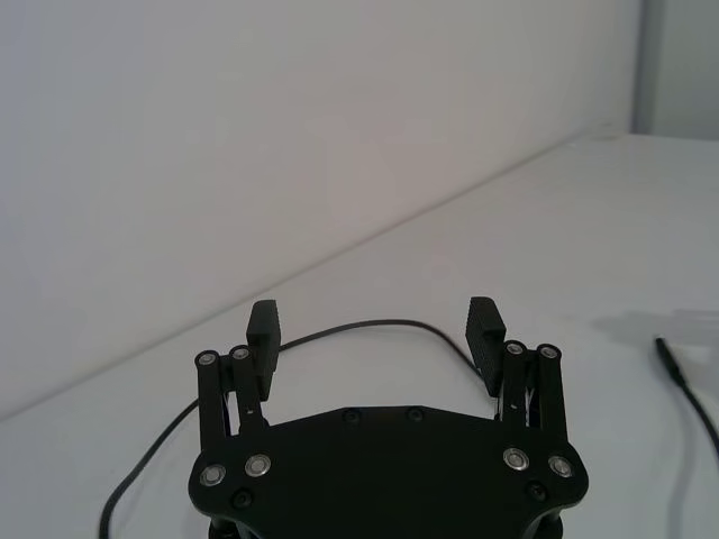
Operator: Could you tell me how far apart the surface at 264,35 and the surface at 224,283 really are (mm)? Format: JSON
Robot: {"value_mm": 239}
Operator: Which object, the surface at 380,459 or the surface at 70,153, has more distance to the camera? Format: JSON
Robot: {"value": "surface at 70,153"}
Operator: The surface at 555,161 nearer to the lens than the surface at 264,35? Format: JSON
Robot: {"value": false}
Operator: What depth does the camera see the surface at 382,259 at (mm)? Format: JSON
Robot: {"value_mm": 504}
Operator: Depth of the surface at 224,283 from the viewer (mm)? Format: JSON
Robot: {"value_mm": 454}
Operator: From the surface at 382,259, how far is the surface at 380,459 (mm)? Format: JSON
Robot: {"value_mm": 408}
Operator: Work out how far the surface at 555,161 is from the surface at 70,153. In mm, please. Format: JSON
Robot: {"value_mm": 659}
